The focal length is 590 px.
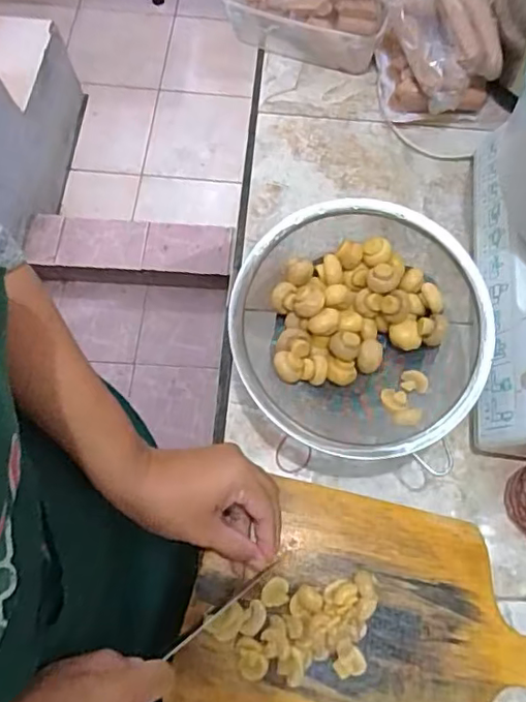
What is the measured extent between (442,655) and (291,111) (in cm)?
57.3

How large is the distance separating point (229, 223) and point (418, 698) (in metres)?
1.149

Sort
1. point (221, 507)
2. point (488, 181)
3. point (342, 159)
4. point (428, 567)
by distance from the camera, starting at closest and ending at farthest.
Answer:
point (221, 507) → point (428, 567) → point (488, 181) → point (342, 159)

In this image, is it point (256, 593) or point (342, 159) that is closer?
point (256, 593)

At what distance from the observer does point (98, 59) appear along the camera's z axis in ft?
5.662

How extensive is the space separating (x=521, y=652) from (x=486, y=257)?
34.4 cm

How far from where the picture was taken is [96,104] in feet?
5.563

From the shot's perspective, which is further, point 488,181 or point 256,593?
point 488,181

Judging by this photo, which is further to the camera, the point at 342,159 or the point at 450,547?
the point at 342,159

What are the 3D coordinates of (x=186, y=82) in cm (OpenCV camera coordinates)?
(-22.0, -82.1, 172.5)

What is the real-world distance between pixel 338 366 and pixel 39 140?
1224 mm

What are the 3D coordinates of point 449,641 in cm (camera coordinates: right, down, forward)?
(15.4, 22.9, 48.6)

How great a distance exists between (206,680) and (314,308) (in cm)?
29.9

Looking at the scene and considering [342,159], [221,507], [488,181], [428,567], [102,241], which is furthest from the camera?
[102,241]

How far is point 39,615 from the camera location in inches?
15.20

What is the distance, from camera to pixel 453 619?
1.610 feet

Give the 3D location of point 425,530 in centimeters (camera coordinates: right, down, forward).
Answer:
(14.4, 15.0, 51.2)

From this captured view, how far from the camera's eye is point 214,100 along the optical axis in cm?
170.3

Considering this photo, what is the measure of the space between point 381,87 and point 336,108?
64mm

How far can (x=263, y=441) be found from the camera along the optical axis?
0.556 m

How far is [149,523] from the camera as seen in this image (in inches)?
17.80

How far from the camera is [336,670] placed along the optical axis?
0.475m

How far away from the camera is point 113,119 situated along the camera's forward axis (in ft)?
5.550
